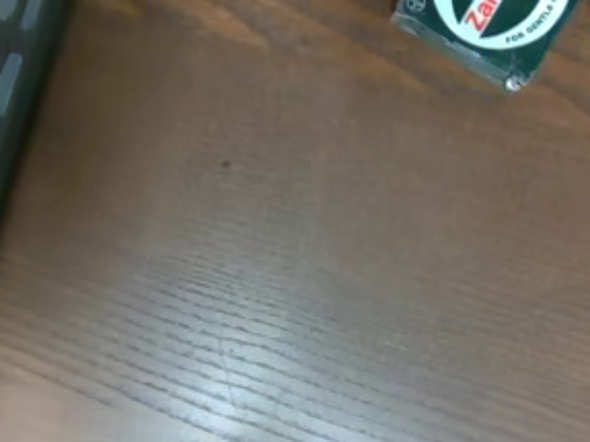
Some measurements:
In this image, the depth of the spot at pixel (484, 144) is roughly 295 mm.
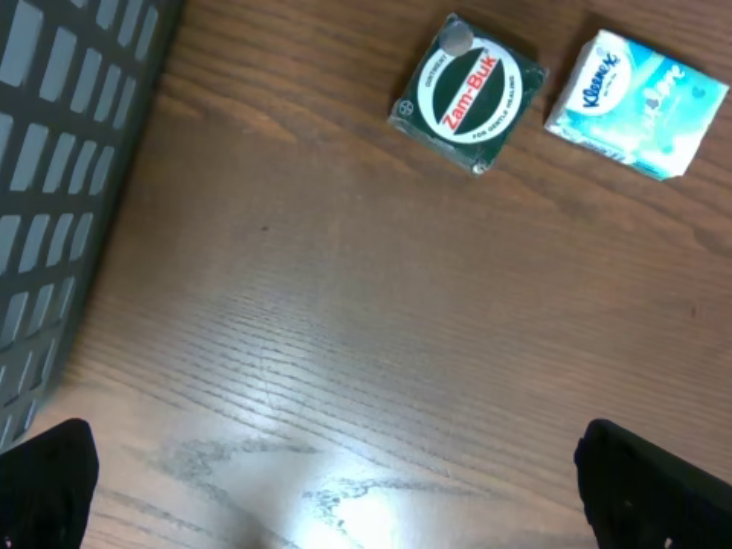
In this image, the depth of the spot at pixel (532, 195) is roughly 301 mm.
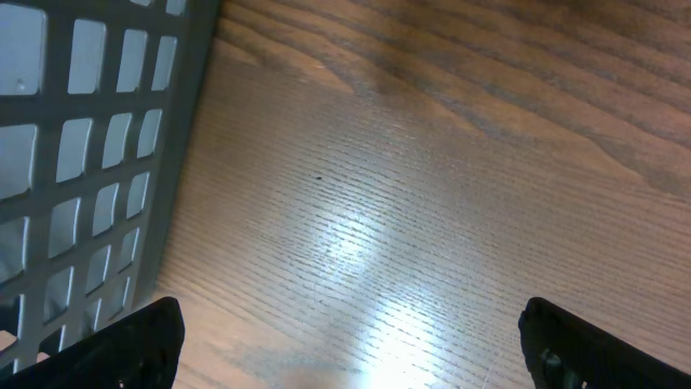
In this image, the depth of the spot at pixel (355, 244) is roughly 227 mm.
